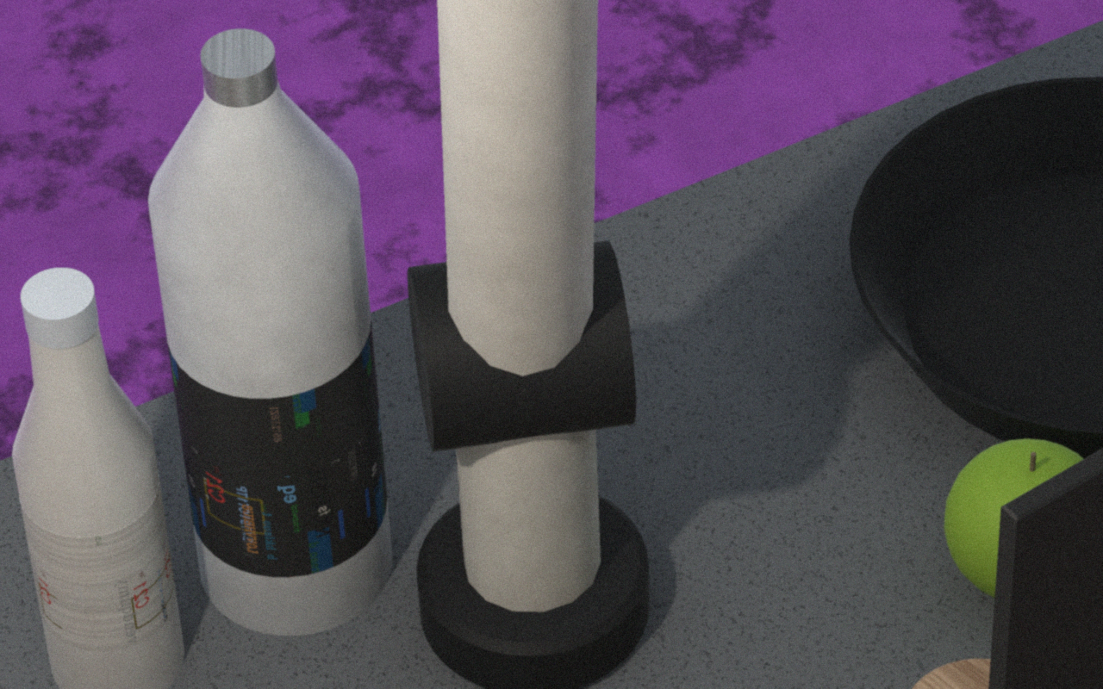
quick q: the bottle at (92, 503) under 0.75 m from the cam? Return a boolean.
False

How far does the camera sit from the point at (959, 209)? (Unit: m) No need to be exact.
2.0 m

Work out how far the point at (89, 507) is from the camera's viewpoint. (Unit: m) No need to be exact.
1.7 m

Distance of the point at (532, 114) from the lens? (Unit: m) No need to be exact.
1.6 m

